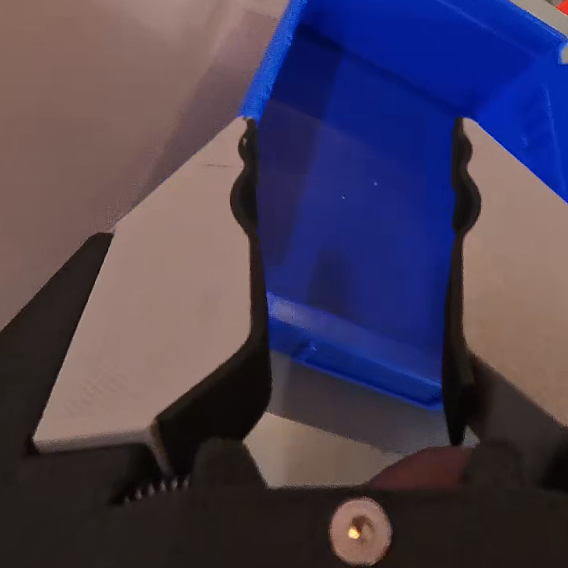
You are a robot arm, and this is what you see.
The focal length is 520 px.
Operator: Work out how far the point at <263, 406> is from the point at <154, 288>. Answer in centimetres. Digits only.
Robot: 2.4
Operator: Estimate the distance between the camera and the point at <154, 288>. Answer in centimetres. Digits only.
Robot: 8.7
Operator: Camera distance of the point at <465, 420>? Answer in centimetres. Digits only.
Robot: 8.2
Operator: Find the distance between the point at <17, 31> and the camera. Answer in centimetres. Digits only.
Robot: 30.5
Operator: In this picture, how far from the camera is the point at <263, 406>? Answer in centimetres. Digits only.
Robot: 8.5
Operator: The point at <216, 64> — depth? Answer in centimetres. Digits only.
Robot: 35.2
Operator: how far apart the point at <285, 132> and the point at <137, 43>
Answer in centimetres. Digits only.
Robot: 11.1
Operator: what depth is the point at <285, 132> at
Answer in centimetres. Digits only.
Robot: 34.9
